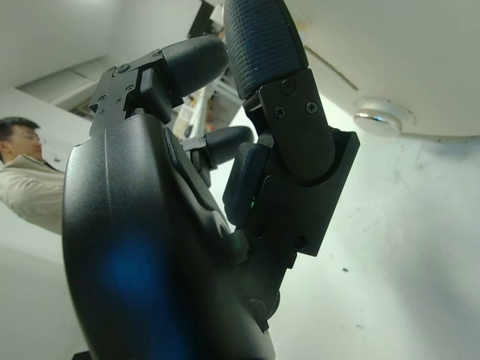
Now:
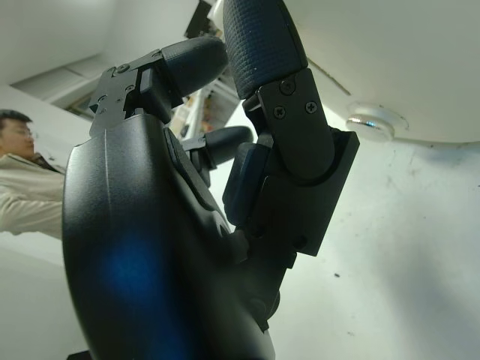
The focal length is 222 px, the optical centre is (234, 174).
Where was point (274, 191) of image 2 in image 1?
moved
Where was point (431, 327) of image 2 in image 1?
[441, 319]
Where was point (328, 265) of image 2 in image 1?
[336, 259]
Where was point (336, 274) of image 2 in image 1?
[344, 269]
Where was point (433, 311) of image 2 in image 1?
[442, 303]
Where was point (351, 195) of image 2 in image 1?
[358, 190]
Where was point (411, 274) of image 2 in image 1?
[420, 267]
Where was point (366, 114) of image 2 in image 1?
[374, 109]
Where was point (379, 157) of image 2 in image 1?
[387, 152]
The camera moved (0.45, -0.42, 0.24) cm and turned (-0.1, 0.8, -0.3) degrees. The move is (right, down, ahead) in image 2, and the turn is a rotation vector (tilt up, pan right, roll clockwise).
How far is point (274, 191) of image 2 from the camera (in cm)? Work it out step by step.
In image 1: it moved, so can't triangulate
Estimated depth ≈ 7.7 cm
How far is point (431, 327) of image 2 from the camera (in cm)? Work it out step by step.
In image 1: (441, 319)
Lens distortion: too large to triangulate
Estimated depth ≈ 13.2 cm
